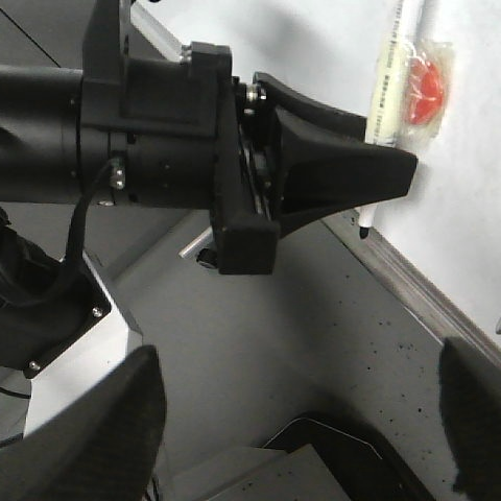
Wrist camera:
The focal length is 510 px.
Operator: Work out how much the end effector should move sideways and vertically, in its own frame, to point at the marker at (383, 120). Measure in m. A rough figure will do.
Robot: You'd move 0.04 m to the right and 0.04 m up.
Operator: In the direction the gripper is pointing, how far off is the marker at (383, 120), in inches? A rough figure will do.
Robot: 5 in forward.
